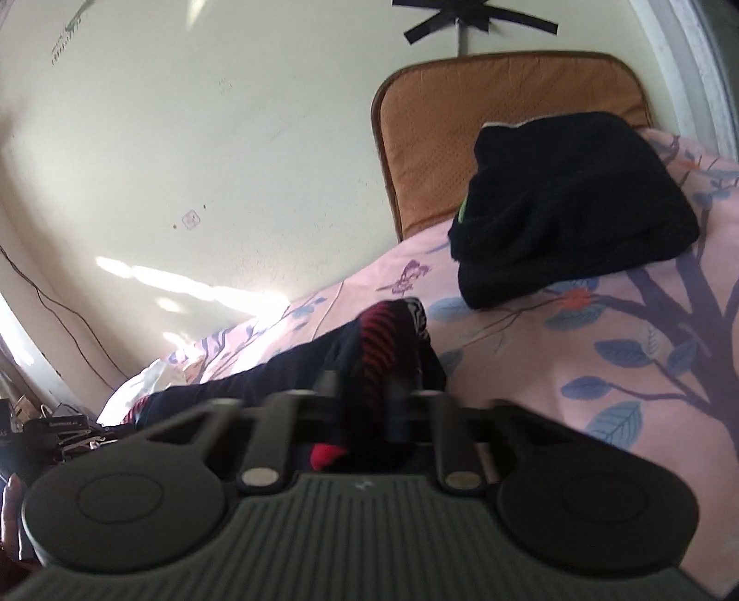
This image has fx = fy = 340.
**Question:** Which object has the greater depth, the point at (x=281, y=153) or the point at (x=522, y=119)?
**Answer:** point at (x=281, y=153)

**Question:** How far off is the point at (x=113, y=150) from whoever took this picture, in centimeters? Number only.
**Answer:** 44.4

**Question:** From this vantage point, how far off is the point at (x=523, y=379), in centimeters? Number only.
**Answer:** 18.1

**Question:** How far back from the lens is the point at (x=443, y=5), in centimeters? Number only.
**Answer:** 29.2

**Question:** What's the range from the camera to the point at (x=565, y=392), in centimeters? Number only.
**Answer:** 15.5

**Question:** Find the distance between the point at (x=476, y=401) and the camera. Answer in centimeters. Number only.
**Answer:** 19.1

